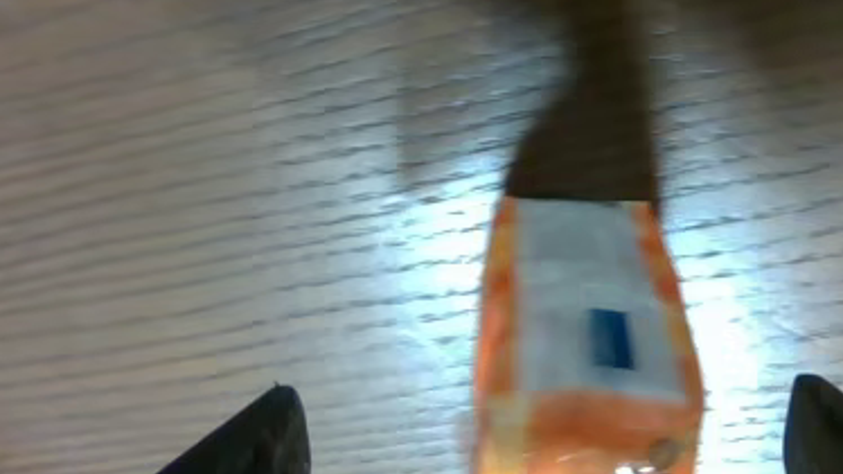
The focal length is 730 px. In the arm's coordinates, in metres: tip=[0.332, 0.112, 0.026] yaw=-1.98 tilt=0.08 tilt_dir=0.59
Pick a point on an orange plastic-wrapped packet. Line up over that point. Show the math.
Orange plastic-wrapped packet: at (589, 373)
Where the gripper would land: (532, 448)
Gap right in the image ≈ 0.006 m
Gap up in the image ≈ 0.020 m
Image right, in the arm's axes = (cos(yaw), sin(yaw)) = (cos(-1.98), sin(-1.98)) = (-0.398, -0.917)
Image up, in the arm's axes = (-sin(yaw), cos(yaw)) = (0.917, -0.398)
Move = gap right × image right + gap up × image up = 0.006 × (-0.398, -0.917) + 0.020 × (0.917, -0.398) = (0.016, -0.013) m
Goal = tip + move = (0.332, 0.112) + (0.016, -0.013) = (0.348, 0.099) m
Length of the move = √(0.016² + (-0.013)²) = 0.021 m
Already lined up (within 0.02 m)? 0.021 ≥ 0.02, so no
